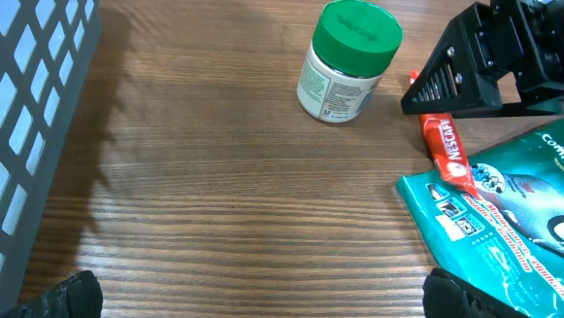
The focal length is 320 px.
Input: How far should the hand move laterally to line up with the packet located at column 497, row 234?
(A) 17.8 centimeters to the right
(B) 17.8 centimeters to the left
Output: A
Input: How far ahead of the fingertips is the packet located at column 497, row 234, measured along the gripper's pointing direction?
(A) 20.6 centimeters
(B) 12.4 centimeters
Output: B
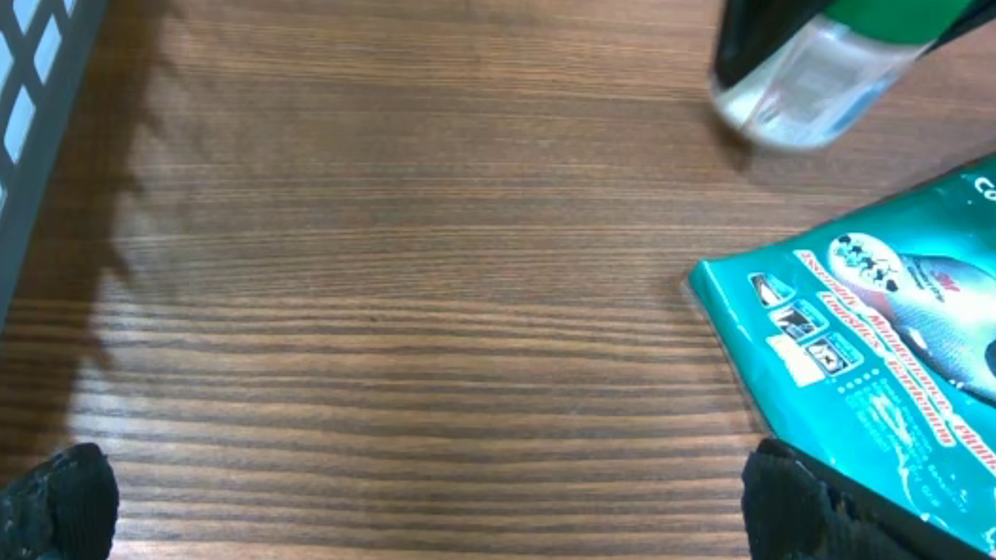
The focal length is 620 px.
Input: How far should the hand move laterally to line up with the packet?
(A) 18.4 centimeters to the left
(B) 18.4 centimeters to the right
Output: B
Input: How far ahead of the fingertips is the packet, measured along the gripper's pointing direction?
(A) 25.9 centimeters
(B) 14.8 centimeters
(C) 8.4 centimeters
Output: B
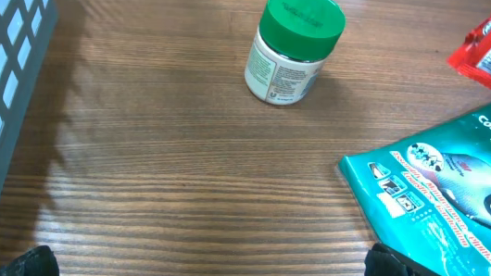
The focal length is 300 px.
Input: How far should the hand move laterally to line up with the packet located at column 429, row 181?
(A) 18.4 centimeters to the left
(B) 18.4 centimeters to the right
Output: B
Input: How far ahead of the fingertips is the packet located at column 429, row 181, measured along the gripper's pointing direction?
(A) 21.8 centimeters
(B) 14.8 centimeters
Output: B
